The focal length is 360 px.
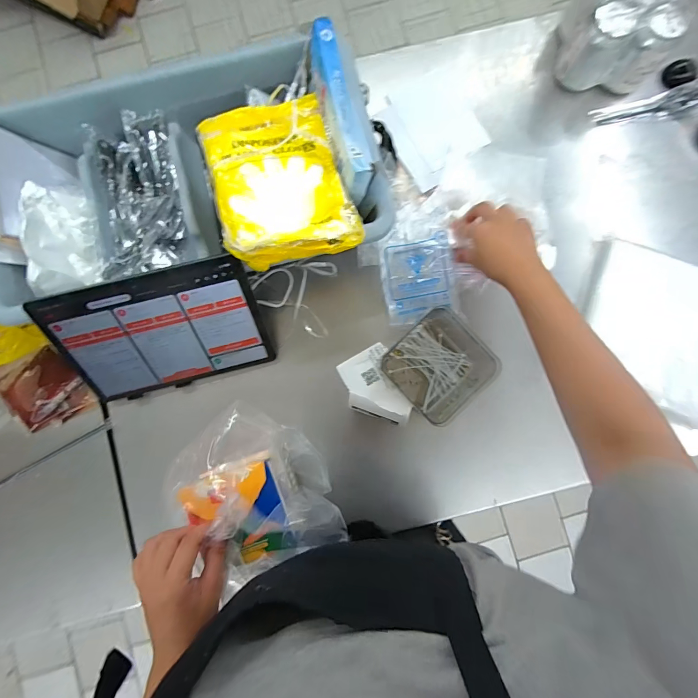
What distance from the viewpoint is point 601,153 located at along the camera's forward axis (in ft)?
1.881

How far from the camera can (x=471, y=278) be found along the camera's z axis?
0.517 metres

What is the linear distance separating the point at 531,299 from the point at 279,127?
36.4 cm

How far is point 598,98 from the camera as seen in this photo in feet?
1.850

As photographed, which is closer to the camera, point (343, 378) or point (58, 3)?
point (343, 378)

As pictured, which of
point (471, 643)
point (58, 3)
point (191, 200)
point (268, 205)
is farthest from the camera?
point (58, 3)

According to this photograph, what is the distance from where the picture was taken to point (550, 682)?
17.1 cm

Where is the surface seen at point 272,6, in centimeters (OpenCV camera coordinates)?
(-32.2, -144.1, 151.4)

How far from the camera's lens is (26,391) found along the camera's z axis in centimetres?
49.0

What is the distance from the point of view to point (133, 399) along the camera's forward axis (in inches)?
20.09

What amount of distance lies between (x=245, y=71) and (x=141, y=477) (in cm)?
58.4

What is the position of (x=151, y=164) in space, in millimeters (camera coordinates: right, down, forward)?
(-278, -259, 506)

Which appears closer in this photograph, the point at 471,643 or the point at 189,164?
the point at 471,643

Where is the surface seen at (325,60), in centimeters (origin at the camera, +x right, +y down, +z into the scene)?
(-2.7, -33.0, 41.1)

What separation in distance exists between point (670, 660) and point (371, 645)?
13.8 centimetres

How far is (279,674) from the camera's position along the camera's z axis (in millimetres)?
196

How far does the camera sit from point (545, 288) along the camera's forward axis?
404 mm

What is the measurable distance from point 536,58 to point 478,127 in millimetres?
199

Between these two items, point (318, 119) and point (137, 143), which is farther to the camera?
point (137, 143)

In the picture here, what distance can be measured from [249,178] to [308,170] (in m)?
0.069

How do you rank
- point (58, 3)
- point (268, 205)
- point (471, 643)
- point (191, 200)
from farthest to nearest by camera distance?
1. point (58, 3)
2. point (191, 200)
3. point (268, 205)
4. point (471, 643)

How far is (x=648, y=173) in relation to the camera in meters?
0.565

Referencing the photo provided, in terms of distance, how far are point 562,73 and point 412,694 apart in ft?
2.454
